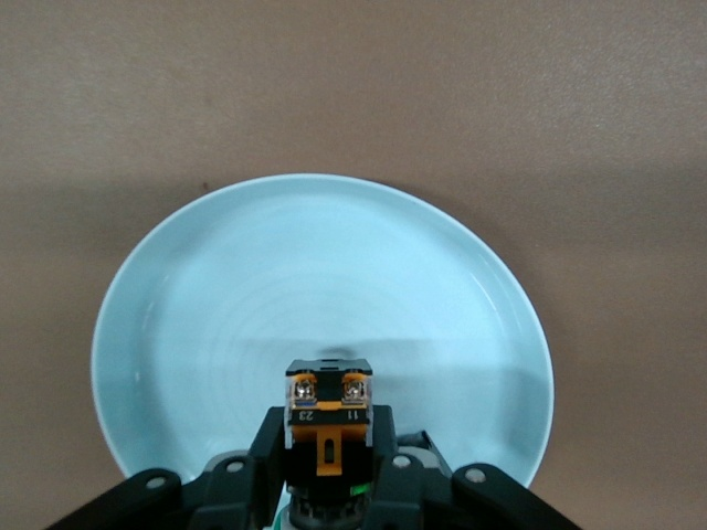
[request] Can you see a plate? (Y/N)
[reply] Y
